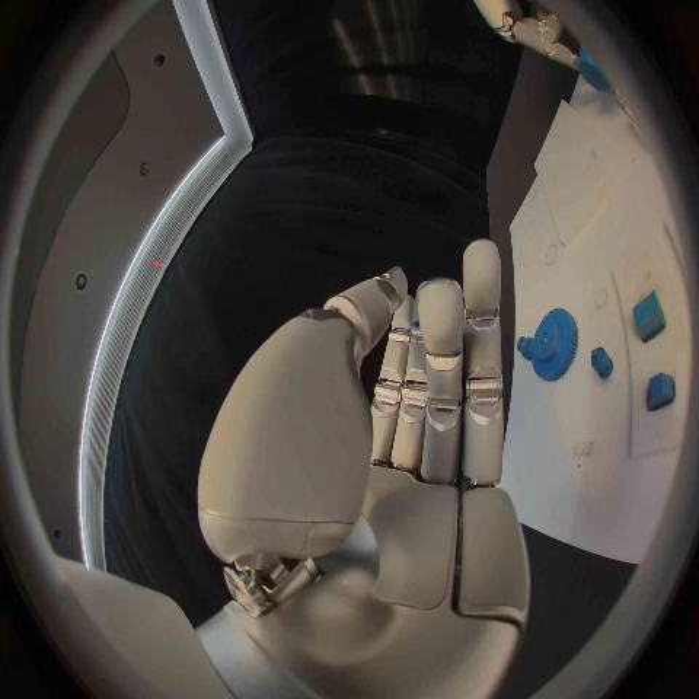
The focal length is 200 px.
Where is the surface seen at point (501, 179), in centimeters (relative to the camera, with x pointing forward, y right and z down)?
(34.3, 37.3, -34.2)

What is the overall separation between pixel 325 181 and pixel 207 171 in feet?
2.93

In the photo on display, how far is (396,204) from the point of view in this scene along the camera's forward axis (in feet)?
2.38

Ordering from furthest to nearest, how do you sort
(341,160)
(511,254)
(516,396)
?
(341,160) → (511,254) → (516,396)

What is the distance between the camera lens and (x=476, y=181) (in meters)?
0.71

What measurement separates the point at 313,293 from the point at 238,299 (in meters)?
0.32

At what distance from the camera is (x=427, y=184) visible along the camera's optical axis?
733mm

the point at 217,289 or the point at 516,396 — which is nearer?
the point at 516,396

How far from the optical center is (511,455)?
18.4 centimetres

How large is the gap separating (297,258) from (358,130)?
0.78 meters

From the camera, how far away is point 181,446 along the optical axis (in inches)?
22.64

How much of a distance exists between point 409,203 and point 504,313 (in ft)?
2.04

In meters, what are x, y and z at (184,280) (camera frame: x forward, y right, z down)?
(0.777, -0.861, -0.288)

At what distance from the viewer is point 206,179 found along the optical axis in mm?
911

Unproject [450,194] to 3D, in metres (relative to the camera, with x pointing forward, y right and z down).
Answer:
(0.706, 0.428, -0.546)

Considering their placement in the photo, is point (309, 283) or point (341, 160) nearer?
point (309, 283)

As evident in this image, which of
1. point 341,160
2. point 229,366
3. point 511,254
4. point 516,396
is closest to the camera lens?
point 516,396

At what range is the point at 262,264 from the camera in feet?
2.37

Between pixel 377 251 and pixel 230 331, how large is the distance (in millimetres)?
593

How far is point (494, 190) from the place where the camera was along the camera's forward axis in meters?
0.39

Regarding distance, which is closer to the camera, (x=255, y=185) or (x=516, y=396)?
(x=516, y=396)

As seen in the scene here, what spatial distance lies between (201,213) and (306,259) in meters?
0.92

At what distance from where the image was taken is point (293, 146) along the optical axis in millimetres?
951
